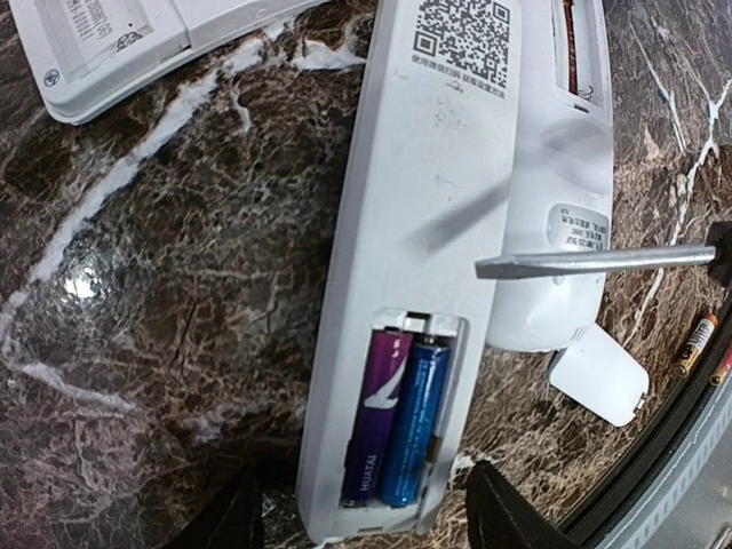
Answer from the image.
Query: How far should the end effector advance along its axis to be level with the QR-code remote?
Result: About 3.0cm, forward only.
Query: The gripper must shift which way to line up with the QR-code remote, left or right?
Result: Looks like right.
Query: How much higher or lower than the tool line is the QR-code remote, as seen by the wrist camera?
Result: 10.7cm up relative to the gripper axis.
